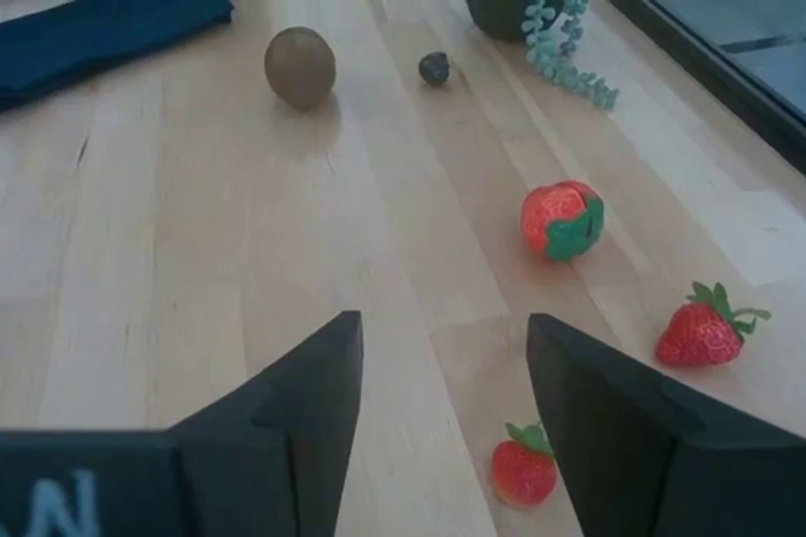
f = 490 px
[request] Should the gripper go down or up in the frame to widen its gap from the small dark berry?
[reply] Down
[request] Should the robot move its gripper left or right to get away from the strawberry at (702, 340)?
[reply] Left
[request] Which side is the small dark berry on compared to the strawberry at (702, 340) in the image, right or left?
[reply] Left
